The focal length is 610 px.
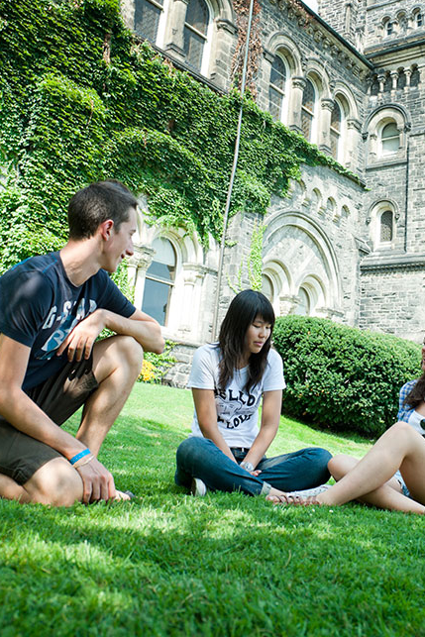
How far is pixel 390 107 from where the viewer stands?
21.0m

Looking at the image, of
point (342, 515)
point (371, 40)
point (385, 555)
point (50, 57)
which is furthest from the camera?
point (371, 40)

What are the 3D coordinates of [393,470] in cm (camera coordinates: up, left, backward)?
(-90, -109, -374)

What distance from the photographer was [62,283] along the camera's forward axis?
11.3ft

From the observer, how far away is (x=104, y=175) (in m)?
12.0

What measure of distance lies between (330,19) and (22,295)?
84.6ft

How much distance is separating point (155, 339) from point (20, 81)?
868cm

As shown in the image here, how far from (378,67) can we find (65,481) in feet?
71.0

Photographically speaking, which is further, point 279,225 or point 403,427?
point 279,225

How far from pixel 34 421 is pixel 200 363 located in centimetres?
131

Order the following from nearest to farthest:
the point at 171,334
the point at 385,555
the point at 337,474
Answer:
1. the point at 385,555
2. the point at 337,474
3. the point at 171,334

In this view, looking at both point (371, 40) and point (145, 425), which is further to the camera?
point (371, 40)

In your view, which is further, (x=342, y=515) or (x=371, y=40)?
(x=371, y=40)

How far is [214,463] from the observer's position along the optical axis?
3.85 metres

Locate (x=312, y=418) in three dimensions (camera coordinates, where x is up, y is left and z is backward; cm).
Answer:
(-212, -217, -1343)

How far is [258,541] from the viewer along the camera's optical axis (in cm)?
282

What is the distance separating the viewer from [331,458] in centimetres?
419

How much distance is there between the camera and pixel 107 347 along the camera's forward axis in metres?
3.82

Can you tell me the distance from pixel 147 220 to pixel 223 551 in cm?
1106

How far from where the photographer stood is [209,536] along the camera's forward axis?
2.85m

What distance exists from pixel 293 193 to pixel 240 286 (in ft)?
12.3

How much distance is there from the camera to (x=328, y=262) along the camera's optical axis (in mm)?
17702

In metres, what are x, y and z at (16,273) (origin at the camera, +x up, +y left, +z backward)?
(0.24, 0.99, -3.20)
